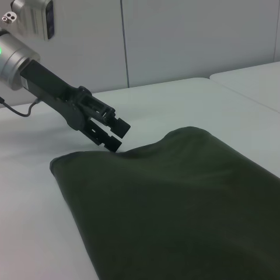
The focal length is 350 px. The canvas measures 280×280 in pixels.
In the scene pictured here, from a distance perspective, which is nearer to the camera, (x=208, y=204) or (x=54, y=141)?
(x=208, y=204)

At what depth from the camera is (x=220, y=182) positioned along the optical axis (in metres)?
0.41

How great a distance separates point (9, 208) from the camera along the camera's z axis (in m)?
0.41

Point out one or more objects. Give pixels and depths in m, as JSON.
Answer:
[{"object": "cloth", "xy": [193, 204], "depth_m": 0.378}]

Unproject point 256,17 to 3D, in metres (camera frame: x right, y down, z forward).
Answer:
(0.272, -0.284, 0.822)

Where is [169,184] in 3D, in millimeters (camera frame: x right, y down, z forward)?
(34, 53, 415)

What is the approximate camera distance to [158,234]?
0.34 metres

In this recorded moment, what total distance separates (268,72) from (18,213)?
63.4 centimetres

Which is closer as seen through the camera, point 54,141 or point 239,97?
point 54,141

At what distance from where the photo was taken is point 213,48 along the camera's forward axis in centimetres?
81.9

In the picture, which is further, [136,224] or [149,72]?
[149,72]

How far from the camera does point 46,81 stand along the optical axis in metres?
0.46

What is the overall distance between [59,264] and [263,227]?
0.641 feet

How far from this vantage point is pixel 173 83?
2.598 feet

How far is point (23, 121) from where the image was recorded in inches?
25.48

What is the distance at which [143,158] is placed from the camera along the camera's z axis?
18.57 inches

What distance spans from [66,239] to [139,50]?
1.660 feet

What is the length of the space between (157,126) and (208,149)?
12.2 cm
